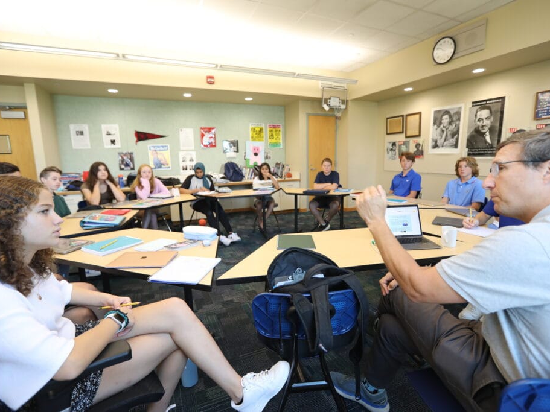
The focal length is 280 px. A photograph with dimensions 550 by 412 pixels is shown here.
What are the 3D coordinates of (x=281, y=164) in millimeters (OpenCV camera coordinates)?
(149, -992, 6655)

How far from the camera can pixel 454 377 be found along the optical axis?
0.95 m

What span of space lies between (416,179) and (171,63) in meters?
3.95

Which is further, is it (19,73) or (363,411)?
(19,73)

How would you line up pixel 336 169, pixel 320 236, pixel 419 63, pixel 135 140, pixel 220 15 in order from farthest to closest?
pixel 336 169
pixel 135 140
pixel 419 63
pixel 220 15
pixel 320 236

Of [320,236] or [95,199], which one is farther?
[95,199]

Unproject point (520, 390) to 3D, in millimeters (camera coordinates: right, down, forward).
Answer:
(585, 441, 649)

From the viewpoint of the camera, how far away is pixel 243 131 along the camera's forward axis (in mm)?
6355

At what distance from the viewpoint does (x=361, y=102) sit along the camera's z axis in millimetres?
6188

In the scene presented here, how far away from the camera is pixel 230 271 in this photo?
148 centimetres

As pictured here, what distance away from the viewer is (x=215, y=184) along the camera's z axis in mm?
5755

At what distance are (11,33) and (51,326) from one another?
4971 mm

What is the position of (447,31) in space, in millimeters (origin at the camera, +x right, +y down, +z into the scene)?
(2515, -2546, 3991)

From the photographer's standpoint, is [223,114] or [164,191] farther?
[223,114]

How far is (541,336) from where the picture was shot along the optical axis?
76 cm

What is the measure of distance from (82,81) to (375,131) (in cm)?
564

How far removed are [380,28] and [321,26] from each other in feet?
2.82

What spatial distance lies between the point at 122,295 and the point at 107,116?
13.1 ft

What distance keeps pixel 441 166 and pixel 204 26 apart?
448 cm

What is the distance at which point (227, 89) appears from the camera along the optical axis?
5.07 m

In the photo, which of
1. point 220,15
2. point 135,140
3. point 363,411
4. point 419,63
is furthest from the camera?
point 135,140

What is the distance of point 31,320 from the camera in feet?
2.70

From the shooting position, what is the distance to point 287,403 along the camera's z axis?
5.01ft
